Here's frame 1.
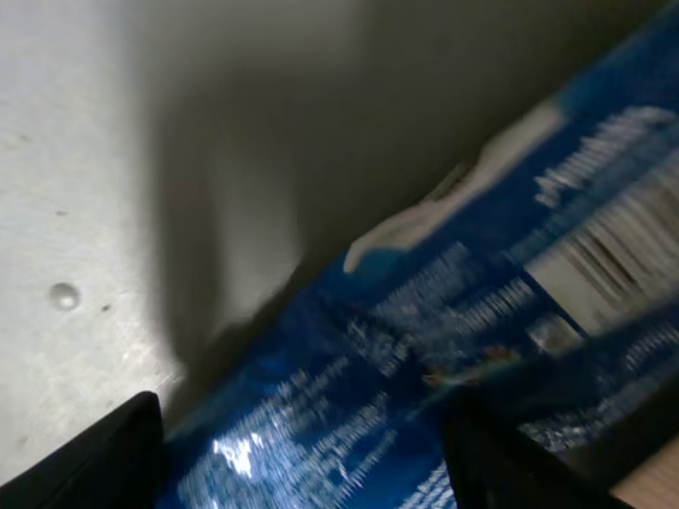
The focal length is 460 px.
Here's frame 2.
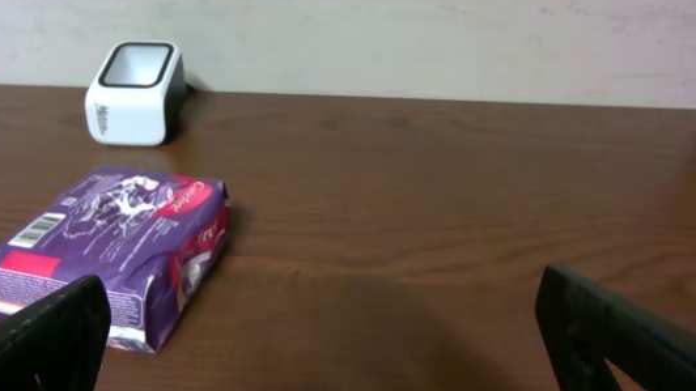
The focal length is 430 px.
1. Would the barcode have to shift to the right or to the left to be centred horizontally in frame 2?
Right.
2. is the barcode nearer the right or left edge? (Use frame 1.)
Right.
